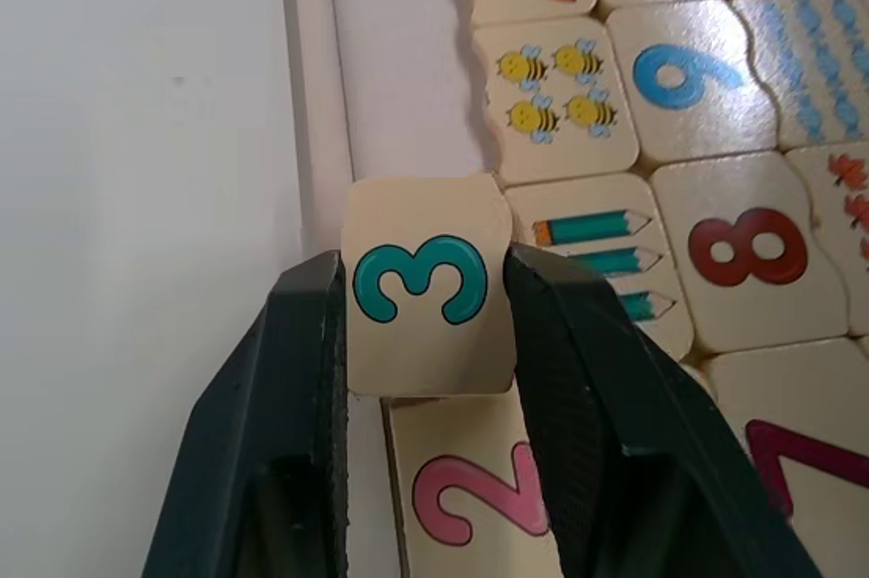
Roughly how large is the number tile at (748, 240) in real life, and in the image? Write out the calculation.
Actual span ≈ 3.5 cm
Edges: (724, 158), (779, 342)
Span in the image = √((779 - 724)² + (342 - 158)²) = 192 px
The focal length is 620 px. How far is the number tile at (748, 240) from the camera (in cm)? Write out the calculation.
Distance from the camera = focal length × actual span / span in the image = 620 × 3.5 / 192 = 11.3 cm
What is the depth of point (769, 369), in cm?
10.6
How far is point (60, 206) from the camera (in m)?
0.126
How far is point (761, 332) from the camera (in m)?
0.108
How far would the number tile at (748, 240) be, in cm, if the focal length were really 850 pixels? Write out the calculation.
Distance from the camera = focal length × actual span / span in the image = 850 × 3.5 / 192 = 15.5 cm
